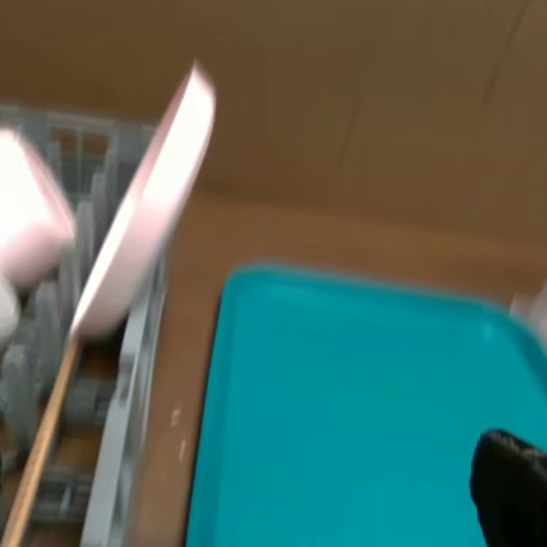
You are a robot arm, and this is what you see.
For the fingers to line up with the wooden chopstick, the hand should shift 10.6 centimetres left.
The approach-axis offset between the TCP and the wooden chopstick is 10.7 centimetres.
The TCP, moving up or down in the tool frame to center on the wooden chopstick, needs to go 13.1 centimetres down.
